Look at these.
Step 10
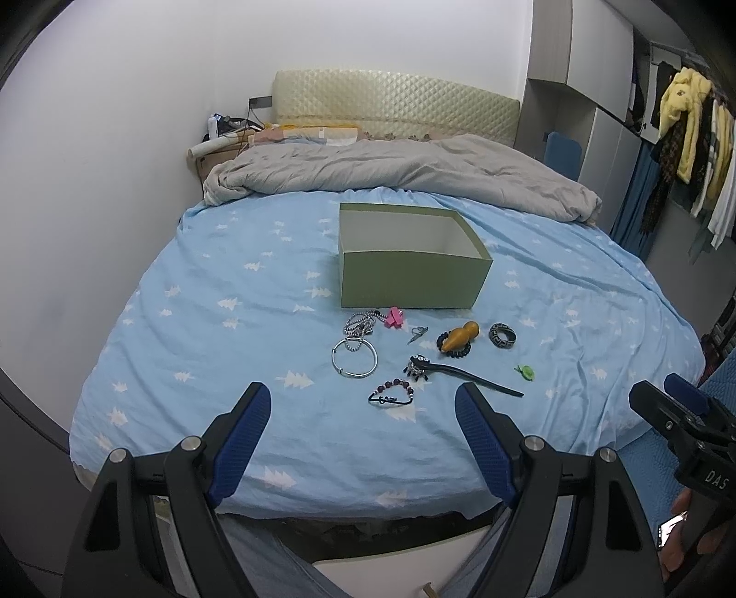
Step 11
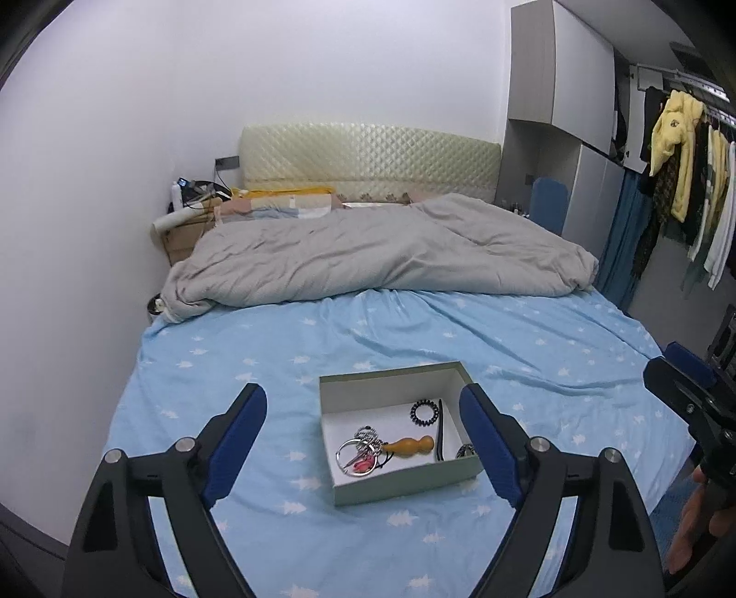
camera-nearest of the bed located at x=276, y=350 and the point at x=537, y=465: the point at x=537, y=465
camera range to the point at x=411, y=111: 1526 mm
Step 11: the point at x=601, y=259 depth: 1845 mm
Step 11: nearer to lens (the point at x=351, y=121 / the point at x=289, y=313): the point at x=289, y=313
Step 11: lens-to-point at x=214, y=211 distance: 1343 mm
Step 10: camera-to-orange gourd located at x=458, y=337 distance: 403 mm
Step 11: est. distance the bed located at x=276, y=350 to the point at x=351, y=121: 1581 mm
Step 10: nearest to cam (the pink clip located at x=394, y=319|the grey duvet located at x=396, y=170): the pink clip
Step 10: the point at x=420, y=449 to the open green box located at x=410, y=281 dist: 251 mm
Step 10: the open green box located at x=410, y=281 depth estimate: 441 mm
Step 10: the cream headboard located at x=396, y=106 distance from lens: 1554 mm
